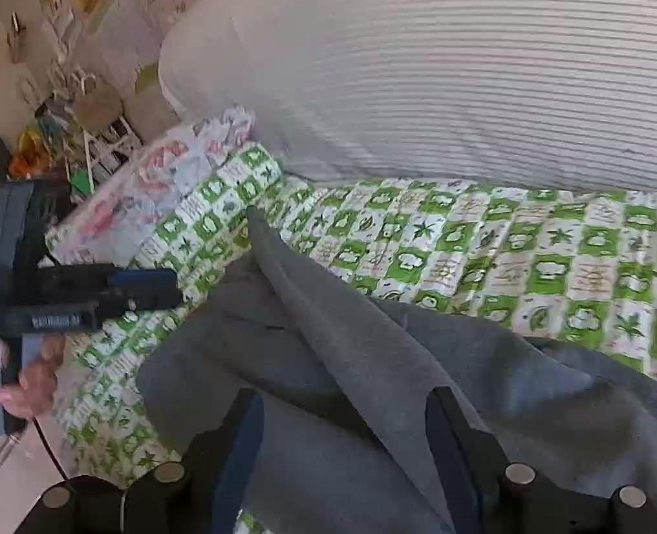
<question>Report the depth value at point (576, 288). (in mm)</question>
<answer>about 292 millimetres</answer>
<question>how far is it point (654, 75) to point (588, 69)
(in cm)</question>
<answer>about 7.7 centimetres</answer>
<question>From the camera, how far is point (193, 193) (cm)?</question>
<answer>about 62.1 centimetres</answer>
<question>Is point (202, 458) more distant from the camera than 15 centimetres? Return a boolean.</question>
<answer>false</answer>
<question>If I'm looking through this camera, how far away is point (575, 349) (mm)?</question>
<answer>about 245 millimetres</answer>
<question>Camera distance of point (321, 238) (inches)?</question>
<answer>about 21.1 inches</answer>
